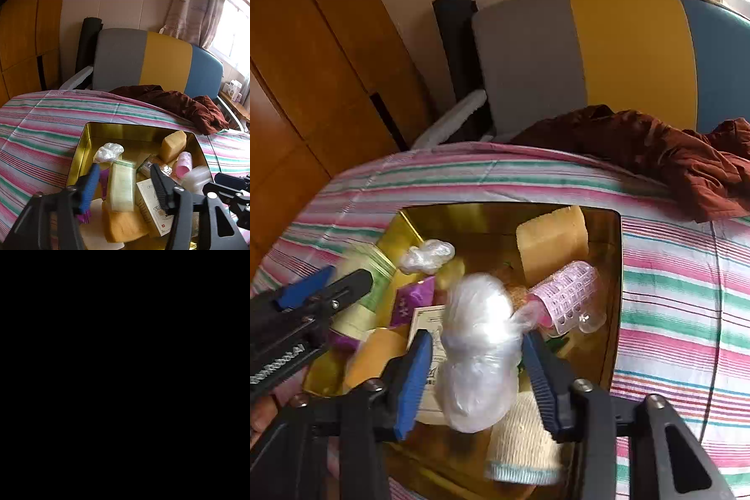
Find the distance between the tan sponge block located at column 553, row 242 and the camera. Measure in mm.
227 mm.
Need to know the nearer one: point column 461, row 60 or point column 382, row 124.
Point column 461, row 60.
How far is the pink hair roller located at column 567, row 297 from me, looking through this camera? Measure in mm.
200 mm.
Which is closer to where the photo was taken from, point column 484, row 424 or point column 415, row 121?
Point column 484, row 424.
Camera distance of point column 617, row 145? Measure in mm.
335 mm.
I want to know how far the tan sponge block located at column 553, row 242 is from the pink hair roller located at column 567, row 297. Measure in mm.
52 mm.
Can you tell how far point column 462, row 466 is from the camera? Measure in mm.
163 mm.
How far is point column 441, row 445 from me, looking through this camera? Measure in mm.
179 mm.
